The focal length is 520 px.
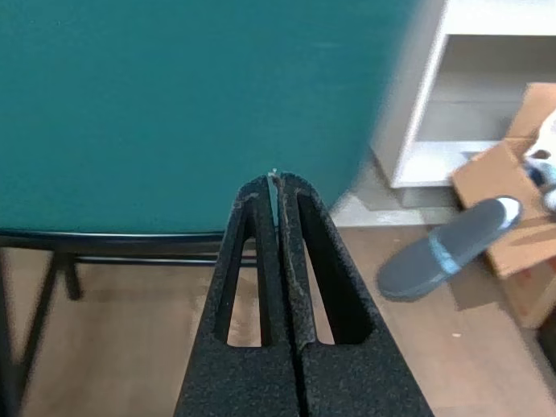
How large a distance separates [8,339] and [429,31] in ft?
2.645

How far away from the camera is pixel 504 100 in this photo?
1.410 meters

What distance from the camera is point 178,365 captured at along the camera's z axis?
34.31 inches

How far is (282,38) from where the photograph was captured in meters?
0.241

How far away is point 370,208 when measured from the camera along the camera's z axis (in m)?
1.217

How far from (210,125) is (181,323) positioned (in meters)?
0.724

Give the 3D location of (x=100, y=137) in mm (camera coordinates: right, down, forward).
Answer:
(-94, -38, 270)

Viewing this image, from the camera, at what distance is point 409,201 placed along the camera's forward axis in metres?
1.238

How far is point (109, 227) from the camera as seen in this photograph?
0.333 metres

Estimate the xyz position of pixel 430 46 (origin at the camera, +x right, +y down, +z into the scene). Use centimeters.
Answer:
(26.4, -28.4, 93.4)

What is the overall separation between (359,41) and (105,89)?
126 mm

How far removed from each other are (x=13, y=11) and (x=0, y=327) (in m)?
0.371

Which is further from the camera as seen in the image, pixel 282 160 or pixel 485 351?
pixel 485 351

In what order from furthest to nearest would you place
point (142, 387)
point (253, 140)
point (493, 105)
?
point (493, 105) → point (142, 387) → point (253, 140)

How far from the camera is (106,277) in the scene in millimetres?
995

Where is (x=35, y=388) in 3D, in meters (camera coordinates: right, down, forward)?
(-0.394, 0.293, 0.817)

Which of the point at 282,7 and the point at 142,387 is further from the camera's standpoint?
the point at 142,387

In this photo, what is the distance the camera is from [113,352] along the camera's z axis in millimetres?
878

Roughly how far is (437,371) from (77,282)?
0.654 m

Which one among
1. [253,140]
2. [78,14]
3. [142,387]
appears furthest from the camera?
[142,387]

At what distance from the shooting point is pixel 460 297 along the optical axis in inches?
40.92

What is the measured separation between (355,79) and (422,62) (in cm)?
74.5

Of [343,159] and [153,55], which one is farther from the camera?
[343,159]
